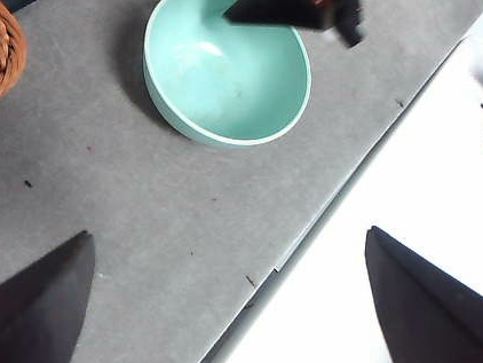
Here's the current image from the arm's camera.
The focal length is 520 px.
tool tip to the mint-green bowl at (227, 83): 0.282 metres
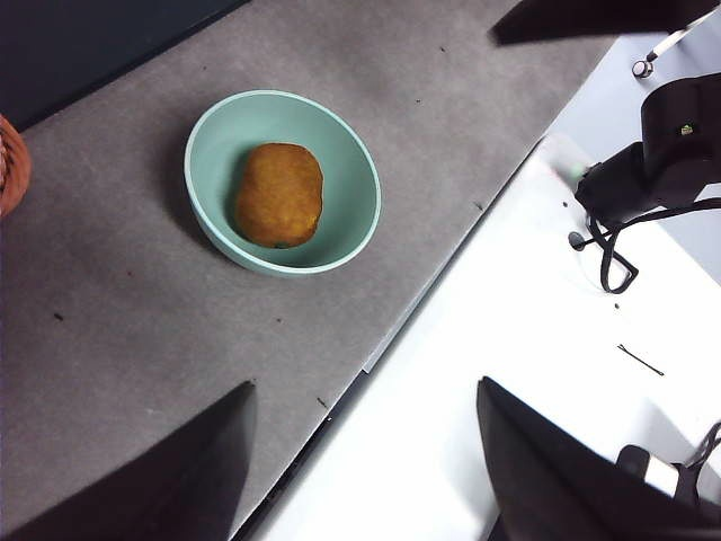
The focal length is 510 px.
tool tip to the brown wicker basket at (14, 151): 0.219 metres
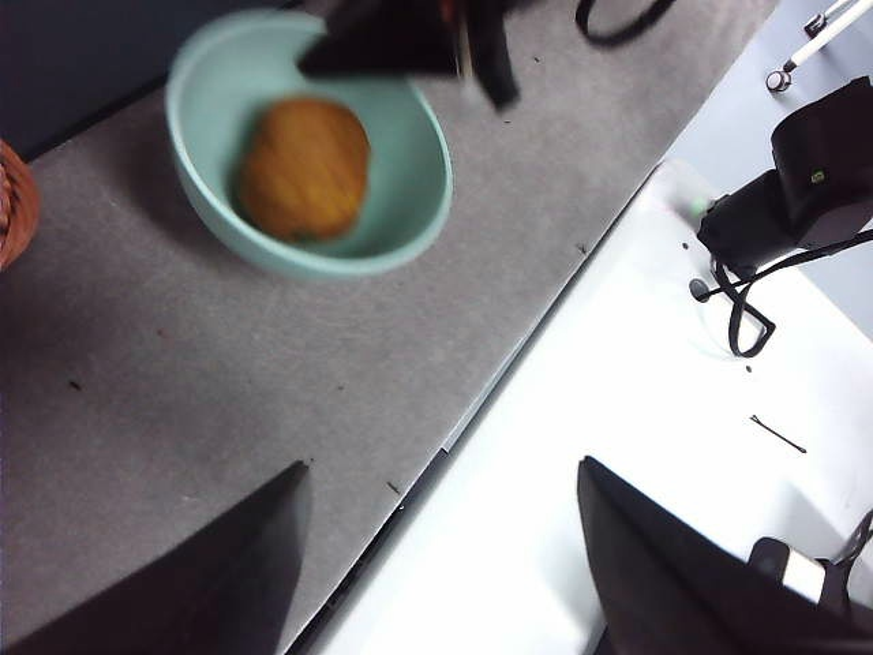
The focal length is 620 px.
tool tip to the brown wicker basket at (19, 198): 0.215 metres
